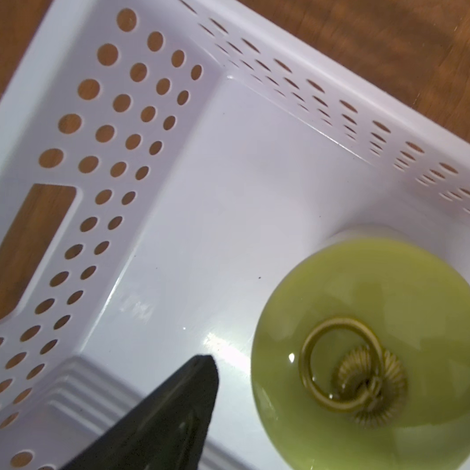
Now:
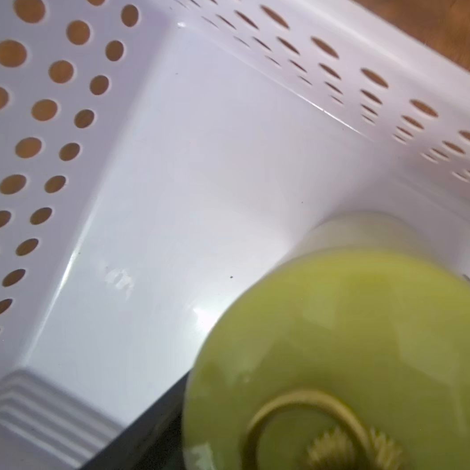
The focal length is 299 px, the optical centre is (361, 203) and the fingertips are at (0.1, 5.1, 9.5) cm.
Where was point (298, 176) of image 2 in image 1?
[317, 195]
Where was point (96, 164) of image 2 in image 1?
[156, 183]
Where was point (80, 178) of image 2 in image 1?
[144, 193]
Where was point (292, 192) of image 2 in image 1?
[312, 208]
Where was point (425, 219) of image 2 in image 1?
[419, 231]
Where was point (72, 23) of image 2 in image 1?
[160, 80]
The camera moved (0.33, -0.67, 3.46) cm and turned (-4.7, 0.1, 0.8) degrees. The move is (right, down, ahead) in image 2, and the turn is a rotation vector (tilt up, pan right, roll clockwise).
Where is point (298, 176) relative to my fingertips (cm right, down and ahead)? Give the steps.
In image 1: (317, 195)
Lens distortion: small
Without the rotation = (317, 195) rotated by (4.7, -0.1, -0.8) degrees = (316, 171)
Parallax in x = 316 - 298 = 18 px
Pixels from centre = 316 - 361 = -45 px
Depth = (focal length · move right - pixels from centre · move ahead) / parallax = (299 · 0.33 - (-45) · 3.46) / 18 = (98.67 - (-155.7)) / 18 = 254.37 / 18 = 14.1 cm
Right of the camera = (x - centre x) · depth / focal length = (298 - 361) · 14.1 / 299 = -3.0 cm
Down from the camera = (y - centre y) · depth / focal length = (176 - 203) · 14.1 / 299 = -1.3 cm
From the fingertips = (right, down, depth) - fingertips = (-3.0, -1.3, 14.1) - (0.1, 5.1, 9.5) = (-3.1, -6.4, 4.6) cm
If I closed now, would that point be between the fingertips? no
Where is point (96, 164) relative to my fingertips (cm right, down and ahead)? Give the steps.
In image 1: (156, 183)
Lens distortion: small
Without the rotation = (156, 183) rotated by (4.7, -0.1, -0.8) degrees = (153, 161)
Parallax in x = 153 - 96 = 57 px
Pixels from centre = 153 - 361 = -208 px
Depth = (focal length · move right - pixels from centre · move ahead) / parallax = (299 · 0.33 - (-208) · 3.46) / 57 = (98.67 - (-719.68)) / 57 = 818.35 / 57 = 14.4 cm
Right of the camera ≈ -12.8 cm
Down from the camera ≈ -1.7 cm
From the fingertips = (right, down, depth) - fingertips = (-12.8, -1.7, 14.4) - (0.1, 5.1, 9.5) = (-12.9, -6.8, 4.9) cm
If I closed now, would that point be between the fingertips? no
